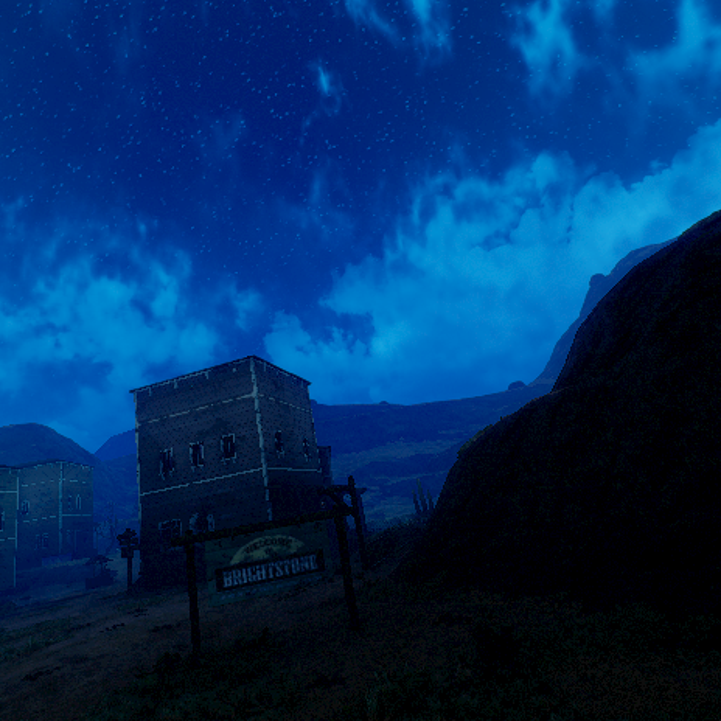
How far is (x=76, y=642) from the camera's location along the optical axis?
13.5 meters

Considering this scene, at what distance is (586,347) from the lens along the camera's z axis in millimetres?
14047

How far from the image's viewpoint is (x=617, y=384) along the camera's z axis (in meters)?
9.48

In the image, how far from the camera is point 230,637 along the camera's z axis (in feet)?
35.6

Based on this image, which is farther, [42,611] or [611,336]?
[42,611]

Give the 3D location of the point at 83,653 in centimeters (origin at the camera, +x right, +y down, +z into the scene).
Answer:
(-670, 705, 1185)

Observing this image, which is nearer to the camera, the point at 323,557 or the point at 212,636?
the point at 323,557

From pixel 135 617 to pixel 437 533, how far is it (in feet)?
35.1

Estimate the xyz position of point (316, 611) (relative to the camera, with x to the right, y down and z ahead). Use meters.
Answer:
(-1.11, 6.05, 12.18)

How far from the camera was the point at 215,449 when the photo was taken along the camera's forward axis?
26.9m

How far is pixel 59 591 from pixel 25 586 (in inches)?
264

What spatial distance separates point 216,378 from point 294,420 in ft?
19.3

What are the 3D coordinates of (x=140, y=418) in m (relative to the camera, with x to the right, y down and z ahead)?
(-13.08, 3.48, 28.84)

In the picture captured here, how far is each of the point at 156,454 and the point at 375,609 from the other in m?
21.0

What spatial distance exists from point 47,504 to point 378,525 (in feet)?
125

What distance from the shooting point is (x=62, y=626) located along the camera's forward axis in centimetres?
1764

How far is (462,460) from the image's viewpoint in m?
14.1

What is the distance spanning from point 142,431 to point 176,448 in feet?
8.92

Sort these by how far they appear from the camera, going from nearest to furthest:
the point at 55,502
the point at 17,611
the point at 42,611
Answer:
the point at 42,611 < the point at 17,611 < the point at 55,502

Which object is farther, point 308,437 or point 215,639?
point 308,437

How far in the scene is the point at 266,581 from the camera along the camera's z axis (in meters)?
9.38

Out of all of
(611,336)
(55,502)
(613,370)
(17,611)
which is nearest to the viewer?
(613,370)

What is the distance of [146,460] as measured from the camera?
92.0ft
